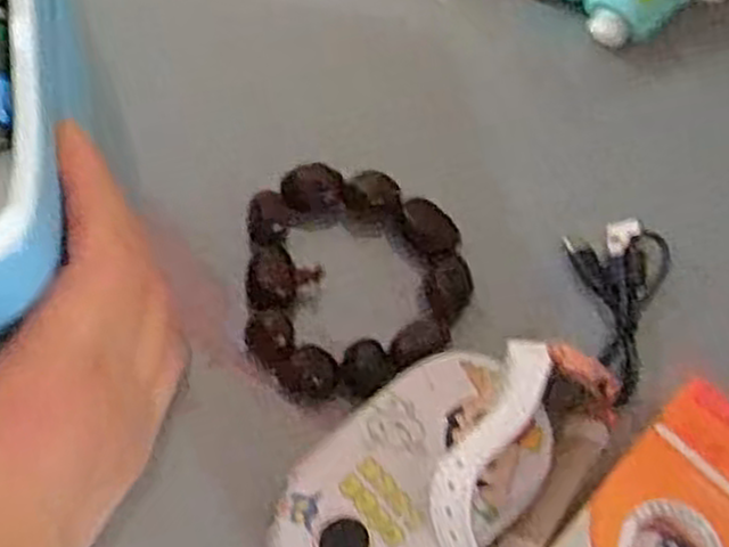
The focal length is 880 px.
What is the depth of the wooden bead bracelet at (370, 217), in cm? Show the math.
Edge pixels: (319, 162), (319, 404)
Actual span ≈ 8.7 cm
Apparent span = 404 - 162 = 242 px
Depth = focal length · actual span / apparent span = 880 · 8.7 / 242 = 31.6 cm
